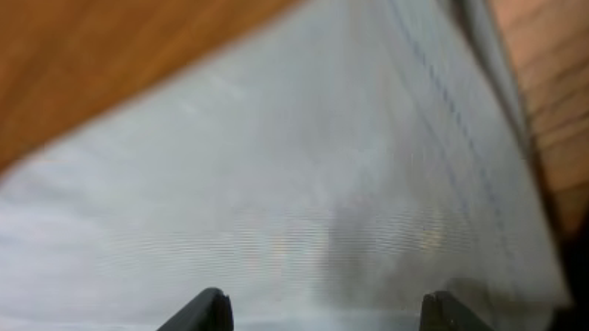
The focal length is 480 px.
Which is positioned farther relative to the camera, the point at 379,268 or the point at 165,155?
the point at 165,155

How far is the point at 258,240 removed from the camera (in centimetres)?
15.1

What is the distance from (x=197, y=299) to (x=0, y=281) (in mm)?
188

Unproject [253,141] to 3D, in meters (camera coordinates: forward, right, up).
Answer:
(0.144, -0.012, 0.007)

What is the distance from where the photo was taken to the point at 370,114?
0.408 ft

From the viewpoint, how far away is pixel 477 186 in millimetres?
114

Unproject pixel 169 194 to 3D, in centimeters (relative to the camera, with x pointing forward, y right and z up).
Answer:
(16.7, -4.2, -1.0)

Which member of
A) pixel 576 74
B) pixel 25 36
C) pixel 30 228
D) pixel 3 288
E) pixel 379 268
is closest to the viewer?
pixel 576 74

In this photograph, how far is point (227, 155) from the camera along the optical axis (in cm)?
15.1

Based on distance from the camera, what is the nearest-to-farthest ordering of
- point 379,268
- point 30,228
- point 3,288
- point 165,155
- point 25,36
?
point 379,268
point 165,155
point 25,36
point 30,228
point 3,288

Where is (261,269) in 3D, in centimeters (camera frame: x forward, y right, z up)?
(15.3, -1.0, -3.2)

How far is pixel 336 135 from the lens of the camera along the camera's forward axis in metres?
0.130

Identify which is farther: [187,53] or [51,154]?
[51,154]

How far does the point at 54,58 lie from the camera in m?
0.183

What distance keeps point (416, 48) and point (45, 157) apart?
15.5 cm

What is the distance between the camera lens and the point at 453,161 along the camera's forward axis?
11.6 centimetres

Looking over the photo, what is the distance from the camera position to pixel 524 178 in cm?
10.8

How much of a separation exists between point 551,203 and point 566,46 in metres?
0.035

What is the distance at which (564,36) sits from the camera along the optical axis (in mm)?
98

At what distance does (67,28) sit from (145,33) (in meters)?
0.039

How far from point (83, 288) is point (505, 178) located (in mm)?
169

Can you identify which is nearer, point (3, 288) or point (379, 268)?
point (379, 268)

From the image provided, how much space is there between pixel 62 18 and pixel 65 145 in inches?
1.88
